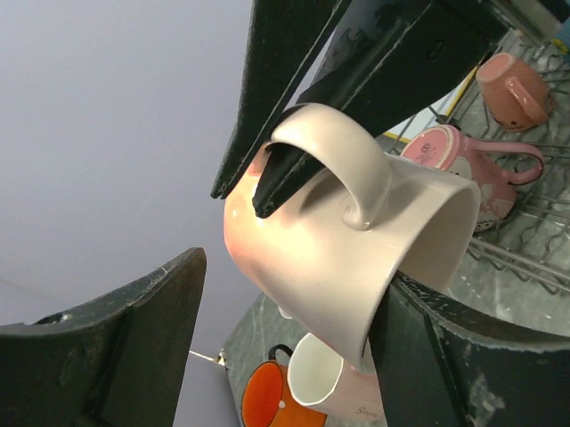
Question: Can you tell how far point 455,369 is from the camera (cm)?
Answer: Roughly 6.9 cm from the viewpoint.

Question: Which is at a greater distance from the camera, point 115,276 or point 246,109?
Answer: Point 115,276 is further away.

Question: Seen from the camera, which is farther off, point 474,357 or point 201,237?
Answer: Point 201,237 is the more distant one.

